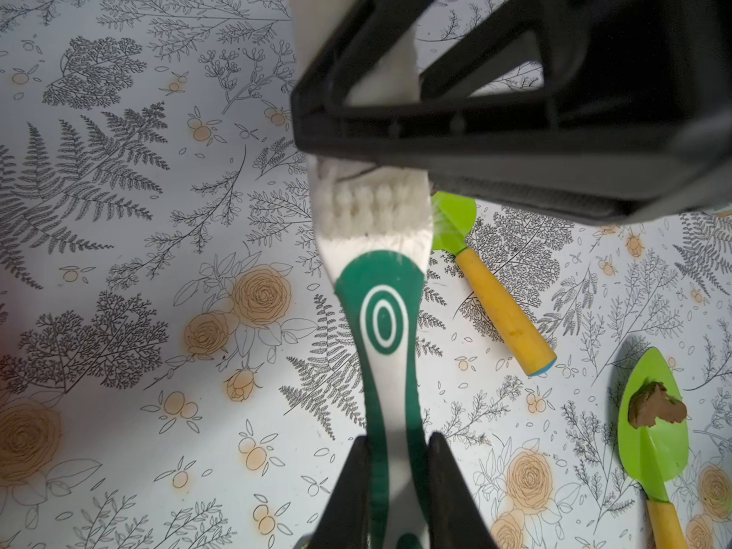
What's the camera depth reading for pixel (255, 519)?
~7.8 inches.
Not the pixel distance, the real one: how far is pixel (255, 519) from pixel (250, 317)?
~4.6 inches.
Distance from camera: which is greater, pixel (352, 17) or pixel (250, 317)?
Pixel (250, 317).
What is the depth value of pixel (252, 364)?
~8.6 inches.
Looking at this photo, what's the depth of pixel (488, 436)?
~9.0 inches.
